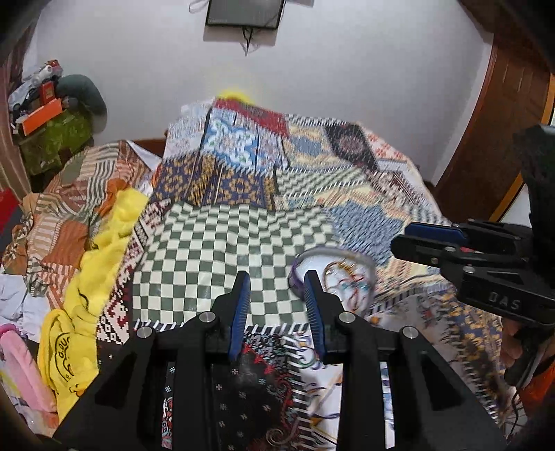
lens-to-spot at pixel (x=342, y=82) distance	1.122 m
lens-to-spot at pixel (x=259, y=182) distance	0.416 m
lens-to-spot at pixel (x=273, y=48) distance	0.924 m
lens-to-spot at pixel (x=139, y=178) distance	0.646 m
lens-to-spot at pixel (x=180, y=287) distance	0.208 m
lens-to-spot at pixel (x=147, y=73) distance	0.861 m
